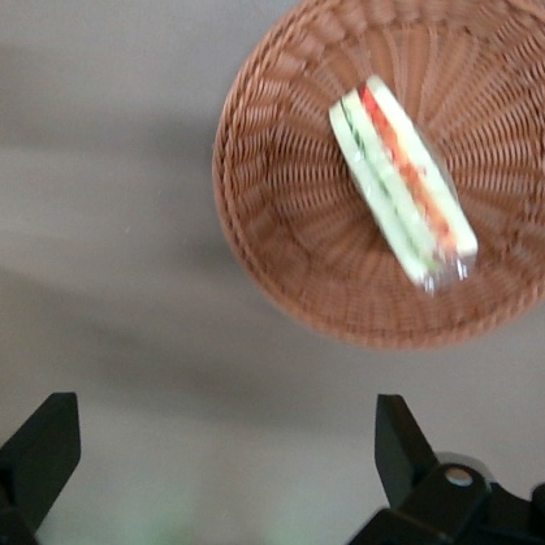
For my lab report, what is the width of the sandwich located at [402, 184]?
roughly 5.3 centimetres
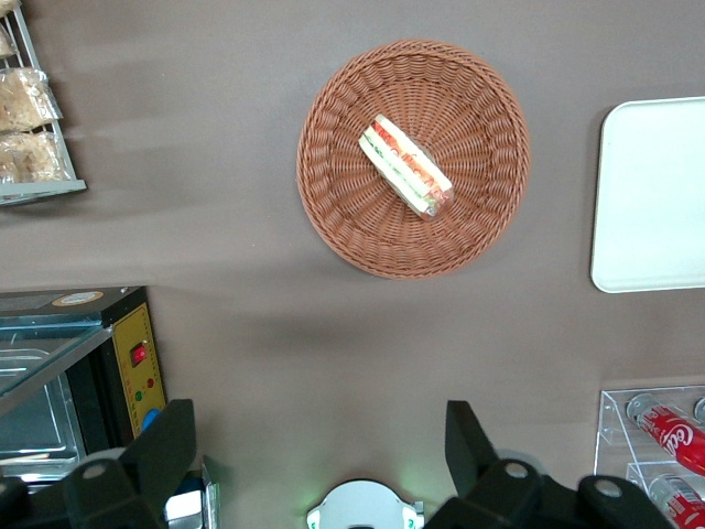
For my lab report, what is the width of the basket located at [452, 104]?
roughly 29.0 centimetres
